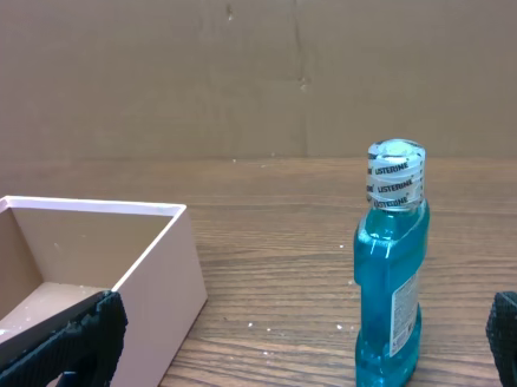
**The bottle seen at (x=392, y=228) right of the gripper? (Y/N)**
Y

**Determine if the end effector, advanced 50 millimetres along its pointing direction, would still be short of the bottle. (Y/N)**
Y

**In this picture, the box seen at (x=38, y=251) is left of the gripper or right?**
left

